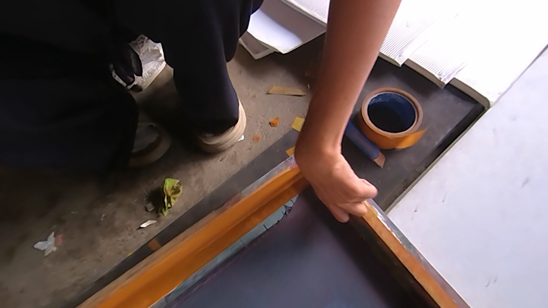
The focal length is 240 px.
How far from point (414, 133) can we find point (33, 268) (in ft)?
2.184

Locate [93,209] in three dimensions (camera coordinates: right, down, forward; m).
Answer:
(-0.331, 0.101, 0.445)

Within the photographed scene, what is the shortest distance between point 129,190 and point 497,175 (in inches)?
25.08

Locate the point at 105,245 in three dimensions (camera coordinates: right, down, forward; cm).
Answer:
(-29.3, 15.9, 42.4)

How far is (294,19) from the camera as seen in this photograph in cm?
54.1

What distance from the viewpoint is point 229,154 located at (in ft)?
1.612

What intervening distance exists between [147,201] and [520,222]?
0.617 m

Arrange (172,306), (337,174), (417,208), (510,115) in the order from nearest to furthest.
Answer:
(337,174)
(172,306)
(417,208)
(510,115)

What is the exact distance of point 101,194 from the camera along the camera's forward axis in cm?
46.4

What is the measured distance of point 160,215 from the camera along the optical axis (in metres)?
0.448

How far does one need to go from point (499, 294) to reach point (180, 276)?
437 mm

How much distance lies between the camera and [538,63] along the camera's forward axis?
1.528ft

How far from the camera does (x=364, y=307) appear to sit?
0.314 m

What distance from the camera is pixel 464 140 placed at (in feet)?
1.344

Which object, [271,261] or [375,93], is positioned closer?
[271,261]

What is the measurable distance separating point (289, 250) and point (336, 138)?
188mm

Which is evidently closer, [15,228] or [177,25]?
[177,25]

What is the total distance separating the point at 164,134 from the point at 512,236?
606 millimetres

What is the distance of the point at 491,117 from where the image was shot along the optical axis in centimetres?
42.2

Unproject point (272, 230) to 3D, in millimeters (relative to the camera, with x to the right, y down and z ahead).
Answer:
(-3, 114, 363)

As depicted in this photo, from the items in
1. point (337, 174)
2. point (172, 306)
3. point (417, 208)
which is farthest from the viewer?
point (417, 208)

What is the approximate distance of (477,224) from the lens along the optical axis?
36.4 cm

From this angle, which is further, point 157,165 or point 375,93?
point 157,165
